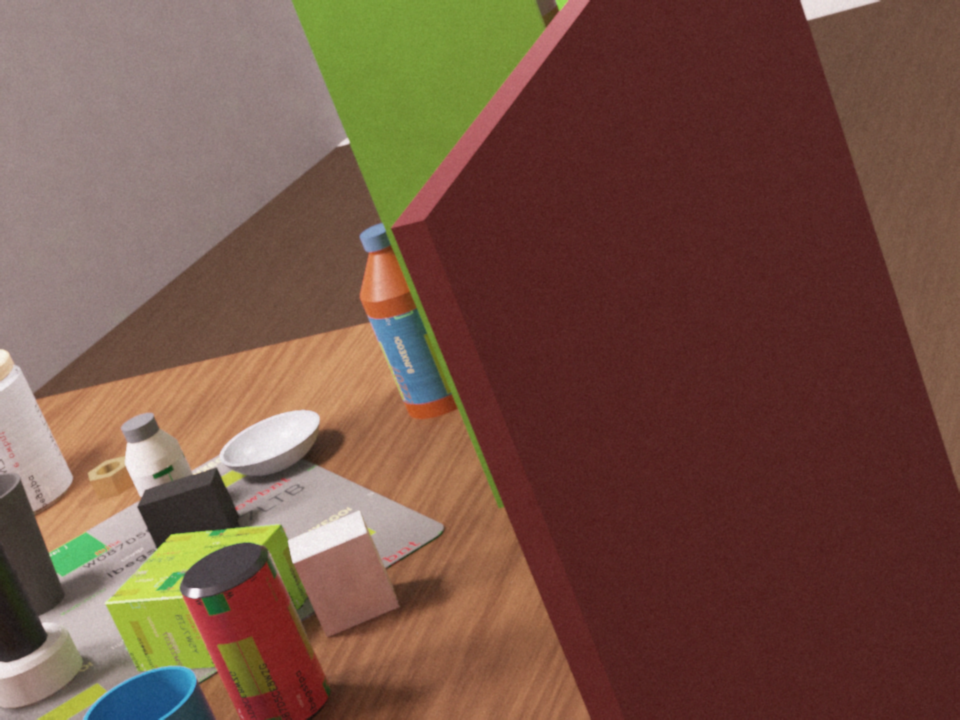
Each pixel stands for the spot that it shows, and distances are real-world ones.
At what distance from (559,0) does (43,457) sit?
0.639m

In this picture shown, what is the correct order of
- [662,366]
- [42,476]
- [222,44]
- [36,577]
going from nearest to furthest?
[662,366], [36,577], [42,476], [222,44]

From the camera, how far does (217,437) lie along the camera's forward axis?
2.118 metres

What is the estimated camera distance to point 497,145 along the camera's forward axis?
4.221ft

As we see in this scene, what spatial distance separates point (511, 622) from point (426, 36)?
1.375 ft

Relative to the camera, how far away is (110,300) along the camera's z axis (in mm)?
5861

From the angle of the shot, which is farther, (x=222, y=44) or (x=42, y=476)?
(x=222, y=44)

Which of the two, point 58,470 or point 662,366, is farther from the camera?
point 58,470

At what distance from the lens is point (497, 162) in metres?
1.281

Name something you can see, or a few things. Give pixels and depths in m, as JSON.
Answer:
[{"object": "block", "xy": [188, 506], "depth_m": 1.884}, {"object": "bowl", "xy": [272, 444], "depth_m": 2.026}]

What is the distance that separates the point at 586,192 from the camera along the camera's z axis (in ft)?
4.602

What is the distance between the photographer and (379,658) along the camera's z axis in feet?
5.247

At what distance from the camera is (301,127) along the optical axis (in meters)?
6.574

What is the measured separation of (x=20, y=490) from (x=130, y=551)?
0.126 meters

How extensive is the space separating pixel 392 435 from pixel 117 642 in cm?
32.2

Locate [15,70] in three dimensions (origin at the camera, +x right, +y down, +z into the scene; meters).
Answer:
(-1.169, -0.729, 5.662)

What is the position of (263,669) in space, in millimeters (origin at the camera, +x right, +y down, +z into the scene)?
(-147, 210, 1528)

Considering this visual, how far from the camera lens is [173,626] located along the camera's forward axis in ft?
5.490
